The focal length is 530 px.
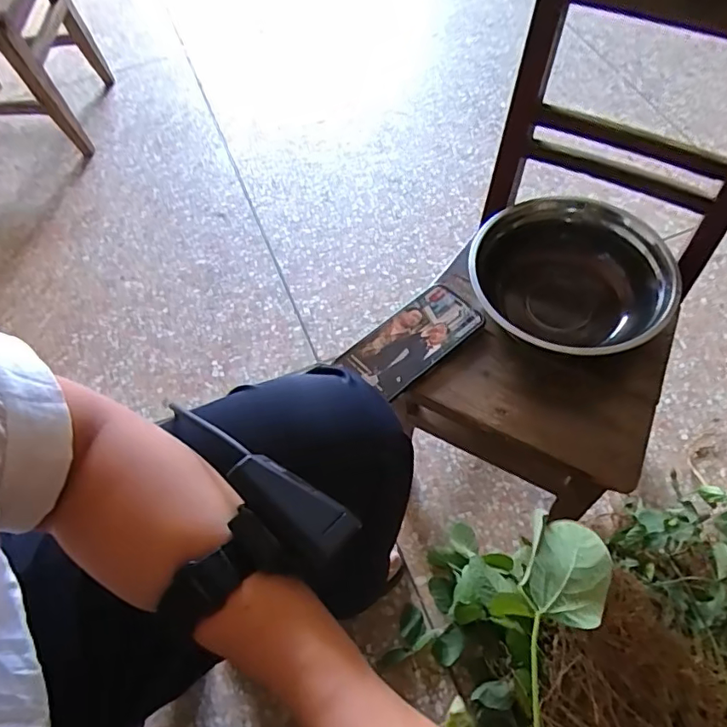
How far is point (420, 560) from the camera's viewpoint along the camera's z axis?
2.310ft

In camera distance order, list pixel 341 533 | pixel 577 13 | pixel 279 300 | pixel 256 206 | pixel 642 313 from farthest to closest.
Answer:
pixel 577 13 > pixel 256 206 > pixel 279 300 > pixel 642 313 > pixel 341 533

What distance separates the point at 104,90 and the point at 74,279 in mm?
557

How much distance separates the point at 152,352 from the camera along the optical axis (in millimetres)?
905

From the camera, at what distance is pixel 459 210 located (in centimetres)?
102.7

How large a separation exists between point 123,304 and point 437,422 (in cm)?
64.0

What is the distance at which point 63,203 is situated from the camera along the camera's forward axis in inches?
42.76

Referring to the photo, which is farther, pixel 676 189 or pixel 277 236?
pixel 277 236

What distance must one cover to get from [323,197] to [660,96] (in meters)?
0.74

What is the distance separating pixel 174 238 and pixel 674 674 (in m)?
1.02

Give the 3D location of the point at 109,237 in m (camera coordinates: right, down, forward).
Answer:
(-0.479, -0.233, 1.069)

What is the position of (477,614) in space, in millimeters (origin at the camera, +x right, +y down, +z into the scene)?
(137, 302, 609)

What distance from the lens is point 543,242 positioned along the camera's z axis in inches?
23.75

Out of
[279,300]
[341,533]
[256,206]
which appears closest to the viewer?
[341,533]

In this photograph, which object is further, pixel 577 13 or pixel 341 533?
pixel 577 13

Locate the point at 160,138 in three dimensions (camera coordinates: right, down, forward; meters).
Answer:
(-0.414, -0.455, 1.176)

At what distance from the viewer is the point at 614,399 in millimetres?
526

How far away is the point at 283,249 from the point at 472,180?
1.275 ft

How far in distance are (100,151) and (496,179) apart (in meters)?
0.92

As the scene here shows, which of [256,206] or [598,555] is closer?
[598,555]

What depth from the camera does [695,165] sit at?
520 millimetres

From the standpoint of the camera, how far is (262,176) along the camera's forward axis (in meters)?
1.12

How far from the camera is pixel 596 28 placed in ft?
4.04
